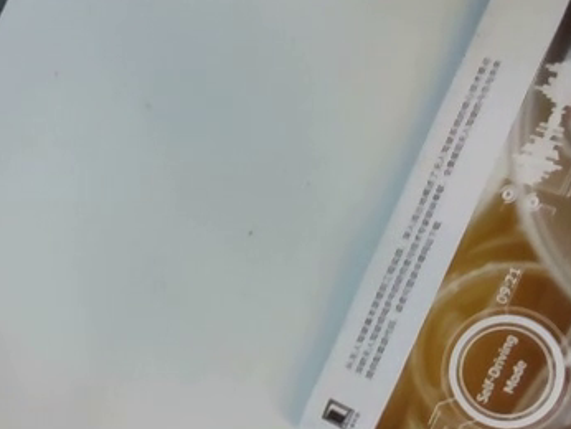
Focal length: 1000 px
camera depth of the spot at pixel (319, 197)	0.406 metres
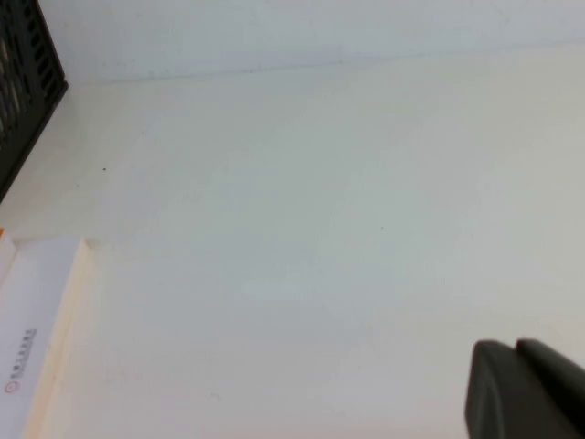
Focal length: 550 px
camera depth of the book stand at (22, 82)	0.475 metres
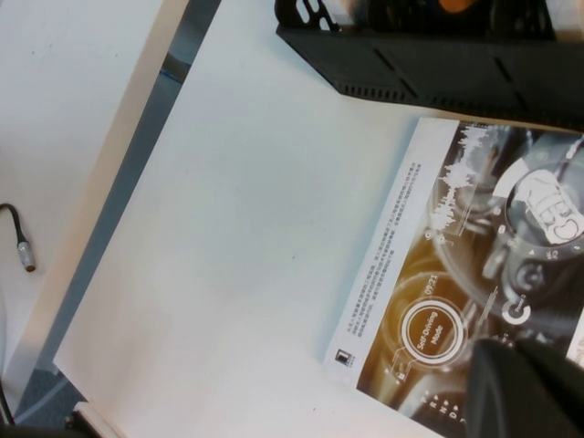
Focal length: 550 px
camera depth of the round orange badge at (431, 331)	0.339 metres
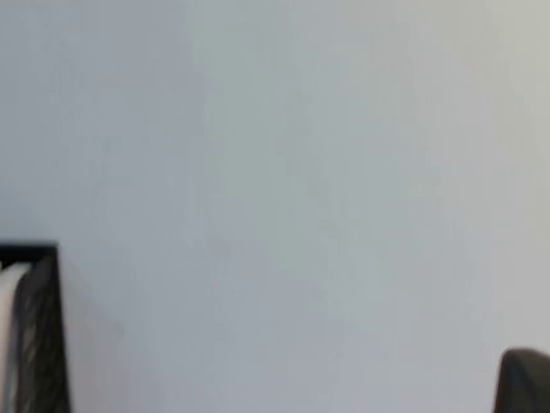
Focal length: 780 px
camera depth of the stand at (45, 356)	0.589 metres
